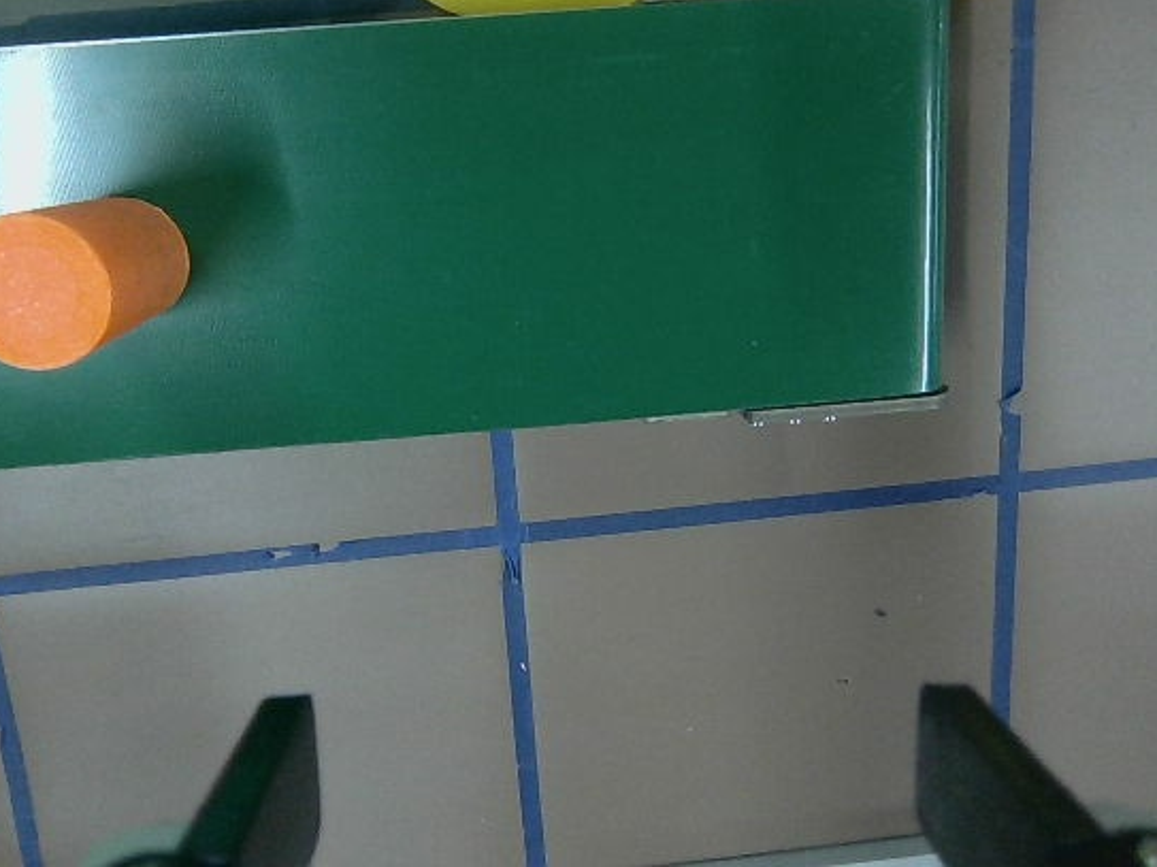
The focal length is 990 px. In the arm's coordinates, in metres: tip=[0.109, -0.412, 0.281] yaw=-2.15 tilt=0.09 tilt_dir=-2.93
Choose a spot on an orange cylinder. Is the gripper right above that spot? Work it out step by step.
Orange cylinder: at (52, 282)
Going straight down, the gripper lands at: (538, 420)
Error right in the image ≈ -0.139 m
Error up in the image ≈ 0.063 m
Image right, in the arm's axes = (cos(yaw), sin(yaw)) = (cos(-2.15), sin(-2.15)) = (-0.547, -0.837)
Image up, in the arm's axes = (-sin(yaw), cos(yaw)) = (0.837, -0.547)
Move = error right * image right + error up * image up = -0.139 * (-0.547, -0.837) + 0.063 * (0.837, -0.547) = (0.129, 0.082) m
Goal = tip + move = (0.109, -0.412) + (0.129, 0.082) = (0.238, -0.330) m
Length of the move = sqrt(0.129^2 + 0.082^2) = 0.153 m
Lined up (within 0.02 m)? 0.153 >= 0.02, so no
